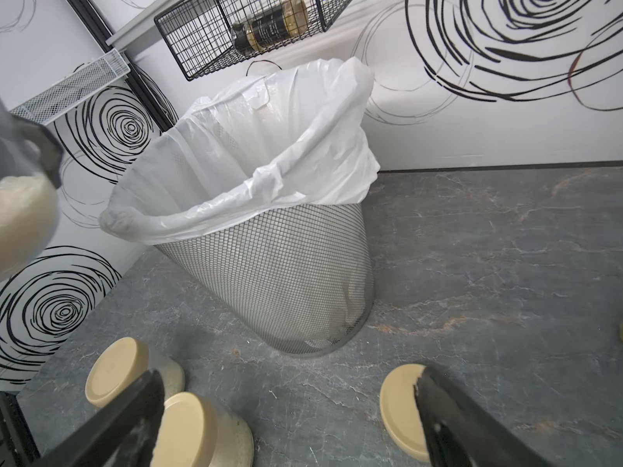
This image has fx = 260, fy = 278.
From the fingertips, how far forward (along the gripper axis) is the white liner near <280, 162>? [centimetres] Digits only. 10.9
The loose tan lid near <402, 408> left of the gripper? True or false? false
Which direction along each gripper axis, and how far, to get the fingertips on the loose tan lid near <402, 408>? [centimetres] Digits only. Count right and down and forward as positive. [11.9, 19.6, 11.2]
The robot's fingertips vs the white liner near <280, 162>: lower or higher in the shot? lower
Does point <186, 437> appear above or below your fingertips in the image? below
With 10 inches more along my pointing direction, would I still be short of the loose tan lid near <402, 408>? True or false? false
